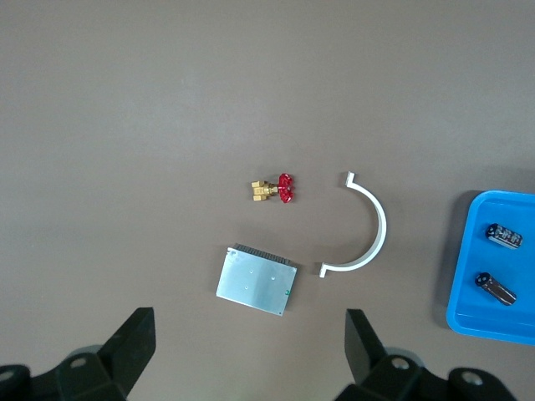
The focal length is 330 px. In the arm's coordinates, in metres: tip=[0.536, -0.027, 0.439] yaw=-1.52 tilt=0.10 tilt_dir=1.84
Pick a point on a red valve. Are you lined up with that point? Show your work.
Red valve: pixel (285, 187)
Spot straight below the gripper: (287, 211)
Error right in the picture ~ -0.001 m
Error up in the picture ~ 0.047 m
Picture right, in the arm's axes = (cos(yaw), sin(yaw)) = (cos(-1.52), sin(-1.52)) = (0.051, -0.999)
Picture up, in the arm's axes = (-sin(yaw), cos(yaw)) = (0.999, 0.051)
Move = error right * picture right + error up * picture up = -0.001 * (0.051, -0.999) + 0.047 * (0.999, 0.051) = (0.047, 0.003) m
New position = tip + move = (0.536, -0.027) + (0.047, 0.003) = (0.583, -0.024) m
Distance to move = sqrt(0.047**2 + 0.003**2) = 0.047 m
Lined up (within 0.02 m)? 0.047 >= 0.02, so no
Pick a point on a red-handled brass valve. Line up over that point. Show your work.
Red-handled brass valve: pixel (264, 190)
Spot straight below the gripper: (287, 211)
Error right in the picture ~ -0.039 m
Error up in the picture ~ 0.042 m
Picture right, in the arm's axes = (cos(yaw), sin(yaw)) = (cos(-1.52), sin(-1.52)) = (0.051, -0.999)
Picture up, in the arm's axes = (-sin(yaw), cos(yaw)) = (0.999, 0.051)
Move = error right * picture right + error up * picture up = -0.039 * (0.051, -0.999) + 0.042 * (0.999, 0.051) = (0.040, 0.041) m
New position = tip + move = (0.536, -0.027) + (0.040, 0.041) = (0.576, 0.014) m
Distance to move = sqrt(0.040**2 + 0.041**2) = 0.057 m
Lined up before the move (within 0.02 m)? 0.057 >= 0.02, so no
